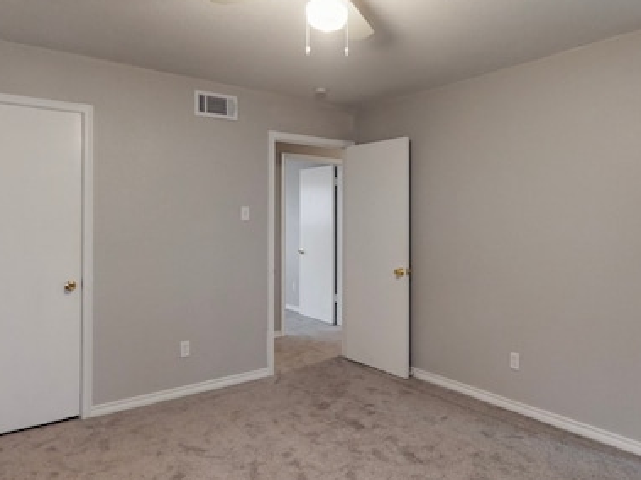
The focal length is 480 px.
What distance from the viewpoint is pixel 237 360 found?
3933 millimetres

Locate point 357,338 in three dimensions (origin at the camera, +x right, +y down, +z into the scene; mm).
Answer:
(314, 909, 4630)

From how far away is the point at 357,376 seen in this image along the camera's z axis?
4.26 m

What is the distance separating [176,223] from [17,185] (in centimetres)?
113

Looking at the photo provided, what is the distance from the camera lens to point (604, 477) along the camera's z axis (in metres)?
2.78

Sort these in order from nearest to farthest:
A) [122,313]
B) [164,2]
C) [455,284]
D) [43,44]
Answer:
[164,2] < [43,44] < [122,313] < [455,284]

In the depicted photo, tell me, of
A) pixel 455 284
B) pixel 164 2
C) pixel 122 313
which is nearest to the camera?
pixel 164 2

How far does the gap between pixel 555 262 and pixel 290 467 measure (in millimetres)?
2128

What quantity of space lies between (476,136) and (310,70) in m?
1.35

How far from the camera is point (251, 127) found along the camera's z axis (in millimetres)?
3929

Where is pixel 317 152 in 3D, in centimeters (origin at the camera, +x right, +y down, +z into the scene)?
(-7, -106, 583)

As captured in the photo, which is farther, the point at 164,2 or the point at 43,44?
the point at 43,44

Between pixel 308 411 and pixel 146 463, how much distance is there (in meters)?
1.21

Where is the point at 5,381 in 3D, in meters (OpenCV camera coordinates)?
(-1.94, 0.87, 2.77)

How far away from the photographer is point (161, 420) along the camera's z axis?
3141mm

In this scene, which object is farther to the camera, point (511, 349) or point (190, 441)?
point (511, 349)

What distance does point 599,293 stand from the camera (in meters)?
3.21

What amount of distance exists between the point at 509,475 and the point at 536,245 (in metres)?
1.48

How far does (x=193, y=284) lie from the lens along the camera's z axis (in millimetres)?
3639

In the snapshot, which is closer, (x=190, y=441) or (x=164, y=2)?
(x=164, y=2)

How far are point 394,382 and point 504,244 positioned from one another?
142cm

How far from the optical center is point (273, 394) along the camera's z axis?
3.72m

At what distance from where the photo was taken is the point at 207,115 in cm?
365
